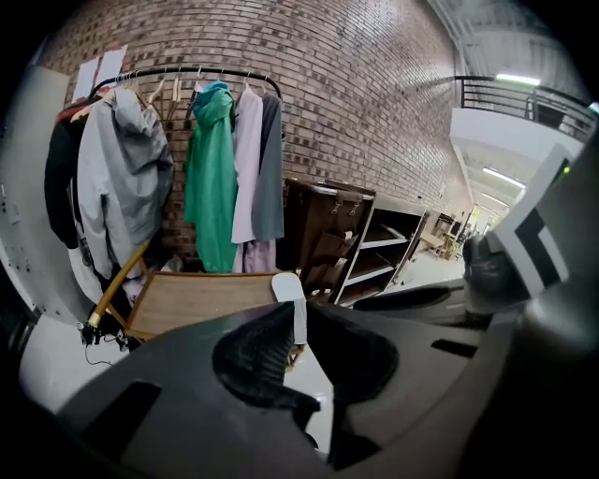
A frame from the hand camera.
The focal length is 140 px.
Between the slipper seen at (288, 285) and the surface at (361, 148), the object deeper in the scene is the surface at (361, 148).
In the real scene, the slipper seen at (288, 285) and the surface at (226, 129) are separated by 61 cm, point to point.
The surface at (396, 181) appears at a camera distance of 142 cm.
The surface at (226, 129) is at a depth of 36 cm.
